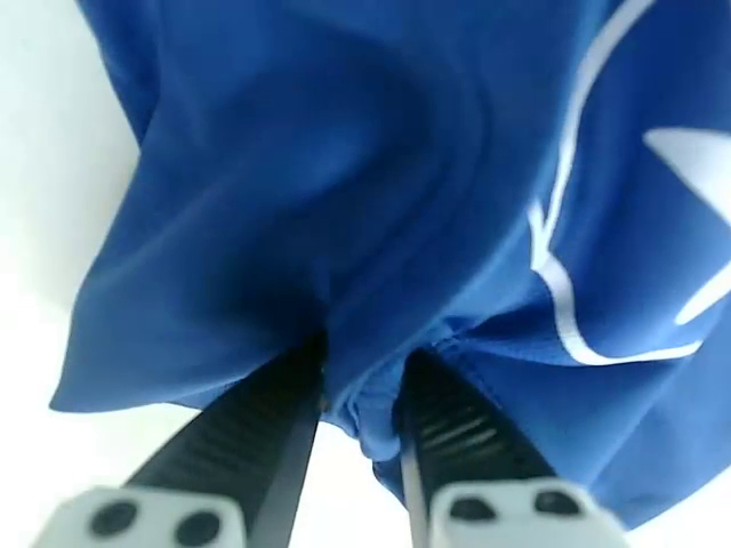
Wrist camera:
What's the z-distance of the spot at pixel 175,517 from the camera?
The depth is 0.071 meters.
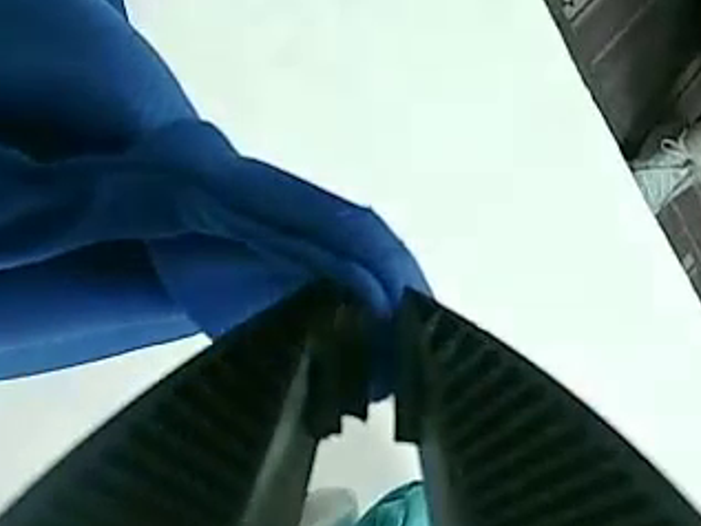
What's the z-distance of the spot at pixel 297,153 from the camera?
The depth is 0.370 meters.
